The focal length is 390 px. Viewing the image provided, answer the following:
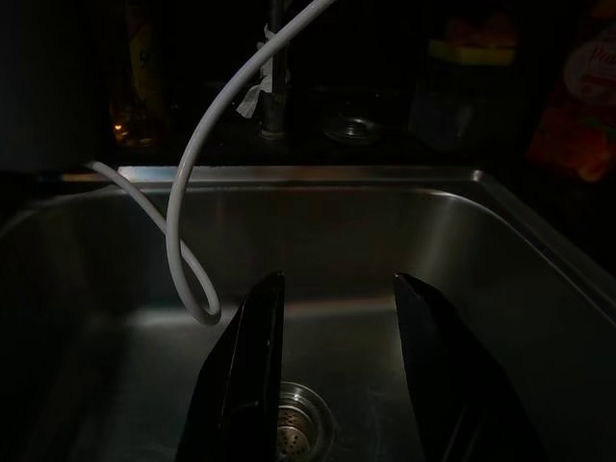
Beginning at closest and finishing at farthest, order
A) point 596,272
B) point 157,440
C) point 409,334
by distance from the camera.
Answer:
1. point 409,334
2. point 596,272
3. point 157,440

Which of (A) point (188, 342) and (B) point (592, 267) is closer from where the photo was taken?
(B) point (592, 267)

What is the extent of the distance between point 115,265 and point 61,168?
125 mm

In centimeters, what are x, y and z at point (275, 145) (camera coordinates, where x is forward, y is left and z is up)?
(48.1, 3.9, 9.5)

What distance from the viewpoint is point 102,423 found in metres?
0.407

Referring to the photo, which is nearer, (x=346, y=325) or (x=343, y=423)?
(x=343, y=423)

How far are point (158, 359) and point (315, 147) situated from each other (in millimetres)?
324

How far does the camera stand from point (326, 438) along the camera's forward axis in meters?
0.432

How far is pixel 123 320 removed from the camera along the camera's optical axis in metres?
0.490

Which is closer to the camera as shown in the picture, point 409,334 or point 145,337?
point 409,334

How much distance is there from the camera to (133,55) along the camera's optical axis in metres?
0.395

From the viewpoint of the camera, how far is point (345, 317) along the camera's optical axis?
553 millimetres

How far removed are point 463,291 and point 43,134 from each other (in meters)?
0.490

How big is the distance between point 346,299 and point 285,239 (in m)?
0.139

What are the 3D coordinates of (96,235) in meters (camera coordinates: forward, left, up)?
(0.429, 0.234, -0.015)

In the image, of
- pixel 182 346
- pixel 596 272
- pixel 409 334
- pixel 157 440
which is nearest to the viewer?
pixel 409 334

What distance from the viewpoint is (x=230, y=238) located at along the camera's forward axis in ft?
1.578

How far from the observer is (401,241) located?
1.692ft

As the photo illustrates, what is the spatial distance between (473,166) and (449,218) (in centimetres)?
8.3

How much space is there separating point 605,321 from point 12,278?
524mm

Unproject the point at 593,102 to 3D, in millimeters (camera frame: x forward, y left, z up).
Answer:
(426, -317, 132)

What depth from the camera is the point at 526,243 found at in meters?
0.406

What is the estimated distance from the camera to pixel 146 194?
43.4 cm
